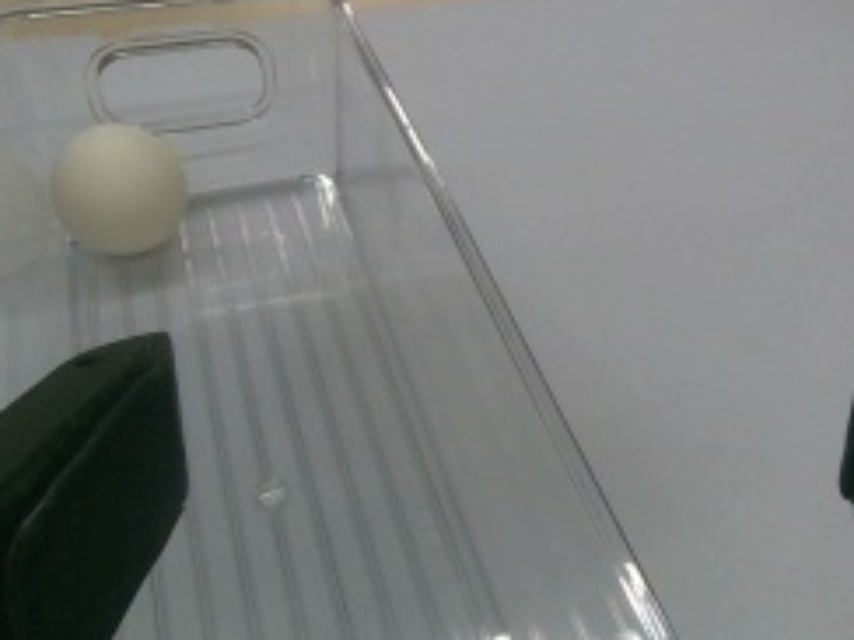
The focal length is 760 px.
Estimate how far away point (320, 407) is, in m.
0.21
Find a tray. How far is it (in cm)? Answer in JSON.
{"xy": [393, 589], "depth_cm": 18.4}
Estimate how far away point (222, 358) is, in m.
0.22
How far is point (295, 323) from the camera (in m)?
0.23
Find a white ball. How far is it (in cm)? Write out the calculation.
Location: (113, 173)
Edge pixels: (97, 126), (138, 248)
Span in the image = sqrt((138 - 97)**2 + (248 - 126)**2) = 129 px
Real span ~ 3.8 cm
Depth = focal length * real span / span in the image = 760 * 3.8 / 129 = 22.4 cm
